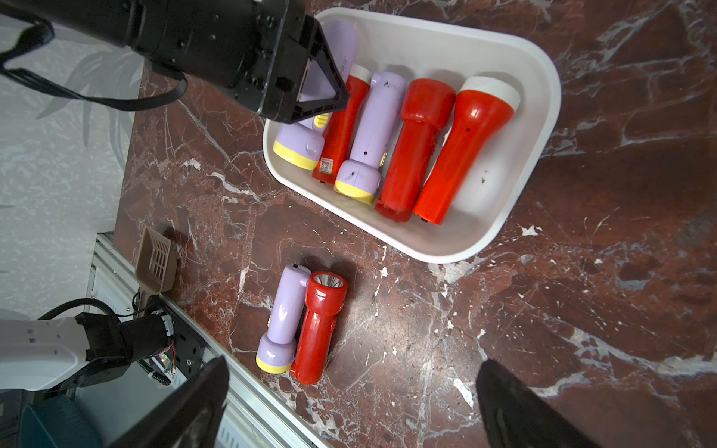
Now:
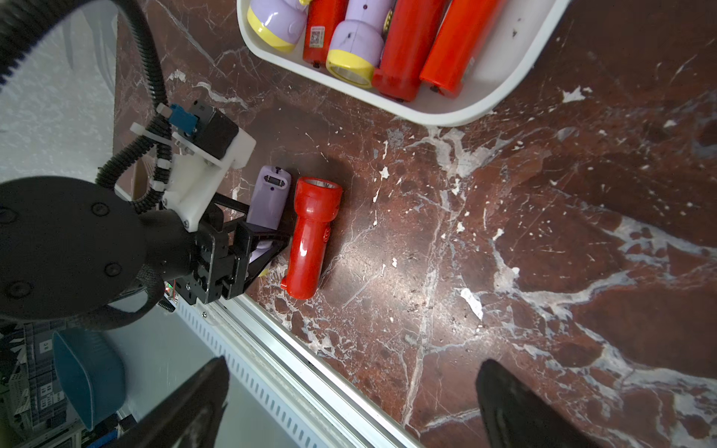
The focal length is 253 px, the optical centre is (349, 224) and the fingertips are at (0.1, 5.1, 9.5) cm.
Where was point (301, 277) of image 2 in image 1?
[309, 363]
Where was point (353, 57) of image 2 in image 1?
[356, 189]
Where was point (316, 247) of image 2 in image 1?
[323, 336]
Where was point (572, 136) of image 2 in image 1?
[531, 262]
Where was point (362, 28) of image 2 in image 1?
[363, 168]
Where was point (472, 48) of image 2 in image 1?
[452, 196]
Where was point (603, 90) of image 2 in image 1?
[550, 231]
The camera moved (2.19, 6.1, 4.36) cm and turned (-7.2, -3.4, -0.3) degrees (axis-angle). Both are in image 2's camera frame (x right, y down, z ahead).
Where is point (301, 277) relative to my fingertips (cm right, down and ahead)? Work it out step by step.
In image 1: (309, 363)
Lens distortion: small, but non-square pixels can throw off triangulation
Estimated depth ≈ 26.6 cm
Right of the camera ≈ -5.0 cm
Down from the camera ≈ 5.2 cm
Offset = (right, down, depth) − fingertips = (-5.0, 5.2, 26.6) − (0.1, 5.1, 9.5) = (-5.1, 0.1, 17.1) cm
If I closed now, would that point be between the fingertips? no
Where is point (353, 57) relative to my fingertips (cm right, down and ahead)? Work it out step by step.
In image 1: (356, 189)
Lens distortion: small, but non-square pixels can throw off triangulation
Estimated depth ≈ 19.7 cm
Right of the camera ≈ 0.3 cm
Down from the camera ≈ -12.2 cm
Offset = (right, down, depth) − fingertips = (0.3, -12.2, 19.7) − (0.1, 5.1, 9.5) = (0.2, -17.3, 10.2) cm
If I closed now, would that point be between the fingertips? no
